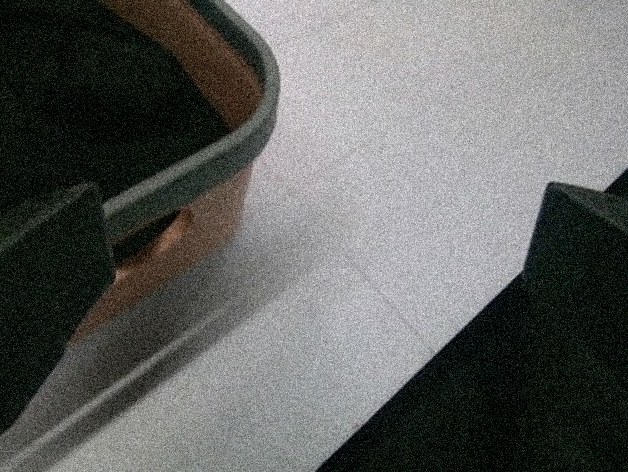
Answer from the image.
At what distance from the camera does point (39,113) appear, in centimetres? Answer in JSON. {"answer_cm": 15.4}
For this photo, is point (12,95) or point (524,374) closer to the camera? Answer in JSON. {"answer": "point (12,95)"}
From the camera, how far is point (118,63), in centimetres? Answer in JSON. {"answer_cm": 15.9}
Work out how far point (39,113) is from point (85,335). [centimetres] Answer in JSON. {"answer_cm": 9.1}
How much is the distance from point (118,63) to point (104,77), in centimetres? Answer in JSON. {"answer_cm": 1.1}
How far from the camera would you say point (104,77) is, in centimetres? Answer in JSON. {"answer_cm": 15.1}
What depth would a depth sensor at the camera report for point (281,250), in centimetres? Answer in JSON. {"answer_cm": 20.7}
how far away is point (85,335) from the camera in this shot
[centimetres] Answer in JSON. {"answer_cm": 17.2}
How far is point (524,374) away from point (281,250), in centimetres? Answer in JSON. {"answer_cm": 15.2}
